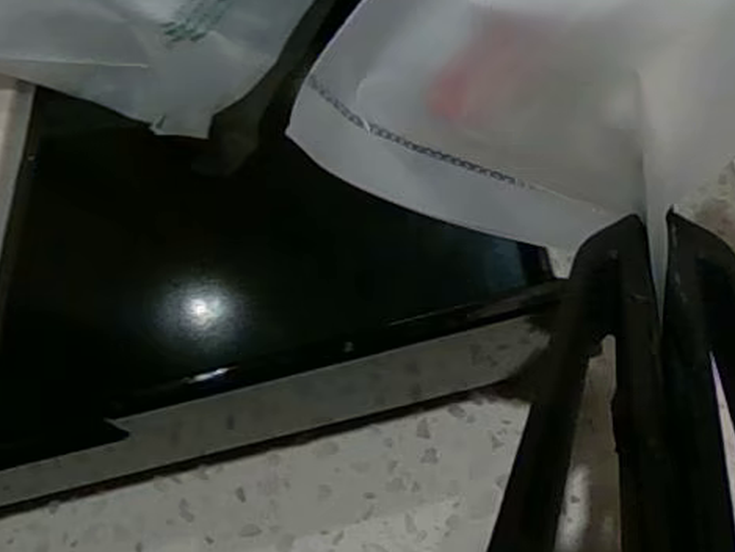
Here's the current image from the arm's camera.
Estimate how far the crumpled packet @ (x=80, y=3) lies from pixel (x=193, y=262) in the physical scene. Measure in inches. approx. 2.4 inches
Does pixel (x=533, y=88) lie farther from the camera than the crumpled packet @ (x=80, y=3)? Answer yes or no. no
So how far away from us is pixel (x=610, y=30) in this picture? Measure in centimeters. approx. 12.5 centimeters
